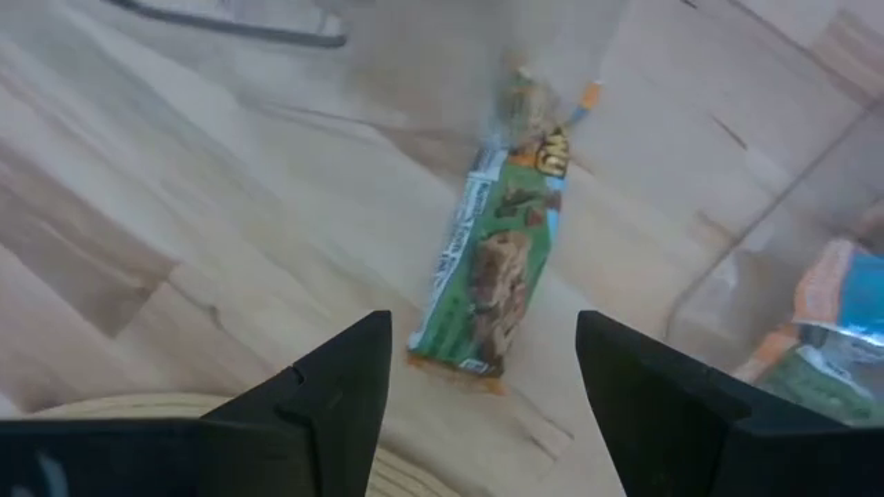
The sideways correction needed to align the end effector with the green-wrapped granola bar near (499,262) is 0.009 m right.
